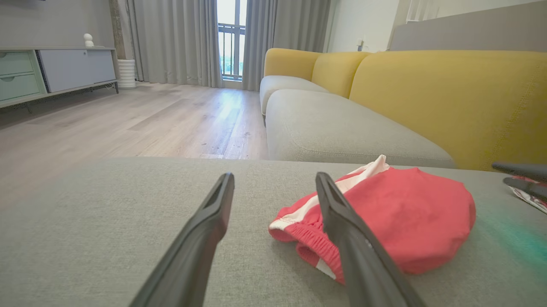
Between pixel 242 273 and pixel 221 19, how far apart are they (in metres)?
3.869

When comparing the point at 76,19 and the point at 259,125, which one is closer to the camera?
the point at 259,125

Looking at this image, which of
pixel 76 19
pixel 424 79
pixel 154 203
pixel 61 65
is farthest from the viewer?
pixel 76 19

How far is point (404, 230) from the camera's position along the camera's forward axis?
0.685 ft

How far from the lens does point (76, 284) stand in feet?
0.540

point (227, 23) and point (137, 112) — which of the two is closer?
point (137, 112)

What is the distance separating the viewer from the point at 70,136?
126.3 centimetres

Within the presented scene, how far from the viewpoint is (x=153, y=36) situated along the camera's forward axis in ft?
10.048

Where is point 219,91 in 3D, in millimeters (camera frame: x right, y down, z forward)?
(-803, -1064, 3113)

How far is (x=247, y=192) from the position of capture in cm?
29.5

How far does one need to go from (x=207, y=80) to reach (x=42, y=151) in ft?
8.818

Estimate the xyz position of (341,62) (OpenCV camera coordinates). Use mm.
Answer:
(567, -850, 1741)

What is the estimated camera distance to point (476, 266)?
0.209 meters

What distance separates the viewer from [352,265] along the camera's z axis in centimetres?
6.8

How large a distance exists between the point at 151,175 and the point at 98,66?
8.277 feet

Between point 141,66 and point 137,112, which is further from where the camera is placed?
point 141,66

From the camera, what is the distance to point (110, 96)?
7.305 feet

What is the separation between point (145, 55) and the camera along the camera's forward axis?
3.151 m

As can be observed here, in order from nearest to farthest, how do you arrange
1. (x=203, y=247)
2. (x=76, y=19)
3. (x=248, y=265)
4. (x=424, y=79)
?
1. (x=203, y=247)
2. (x=248, y=265)
3. (x=424, y=79)
4. (x=76, y=19)

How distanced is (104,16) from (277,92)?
2652 millimetres

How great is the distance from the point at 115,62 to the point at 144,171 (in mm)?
2743

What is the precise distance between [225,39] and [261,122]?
223.7 centimetres

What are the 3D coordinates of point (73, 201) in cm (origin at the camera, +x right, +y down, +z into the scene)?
(-25.7, 5.0, 25.9)
